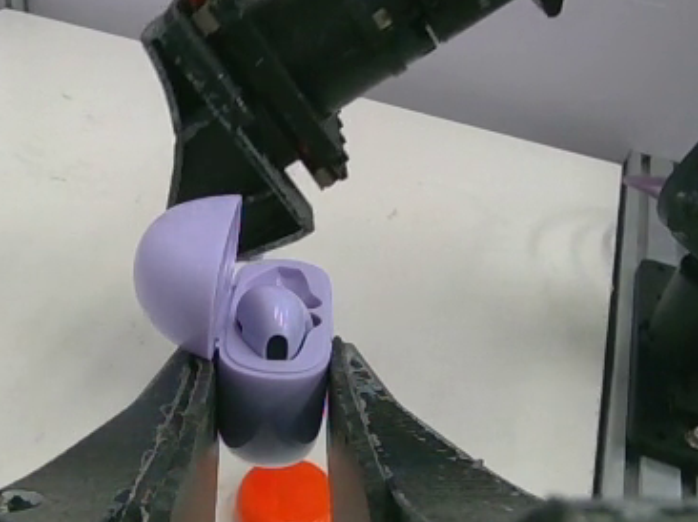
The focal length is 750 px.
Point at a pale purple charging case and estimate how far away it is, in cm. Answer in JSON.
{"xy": [189, 279], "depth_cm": 12.9}
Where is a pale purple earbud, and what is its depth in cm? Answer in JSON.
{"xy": [269, 313], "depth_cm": 13.1}
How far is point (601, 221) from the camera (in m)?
0.605
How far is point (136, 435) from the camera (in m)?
0.096
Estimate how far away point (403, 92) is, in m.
0.782
